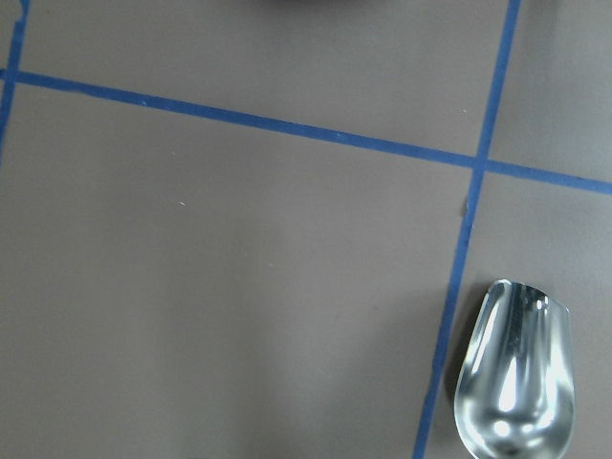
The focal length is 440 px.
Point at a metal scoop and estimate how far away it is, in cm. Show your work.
Position in the image: (516, 379)
Edges: (461, 369), (572, 369)
Size in pixels = 572 − 461 = 111 px
Actual size ≈ 9.1 cm
Depth = focal length × actual size ÷ size in pixels = 440 × 9.1 ÷ 111 = 36.1 cm
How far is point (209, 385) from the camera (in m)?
0.379
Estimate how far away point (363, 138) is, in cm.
37.1
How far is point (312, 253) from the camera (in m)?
0.375
